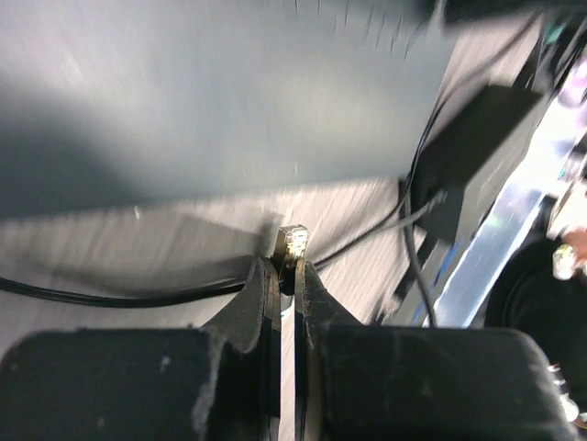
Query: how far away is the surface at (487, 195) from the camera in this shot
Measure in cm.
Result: 23.6cm
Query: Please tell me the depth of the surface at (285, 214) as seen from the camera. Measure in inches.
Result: 5.9in
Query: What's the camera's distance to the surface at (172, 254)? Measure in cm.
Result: 11.7cm
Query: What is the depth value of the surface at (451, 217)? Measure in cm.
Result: 21.6cm
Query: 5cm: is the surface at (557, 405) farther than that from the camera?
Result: no
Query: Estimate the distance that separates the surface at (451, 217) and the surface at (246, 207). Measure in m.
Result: 0.140m
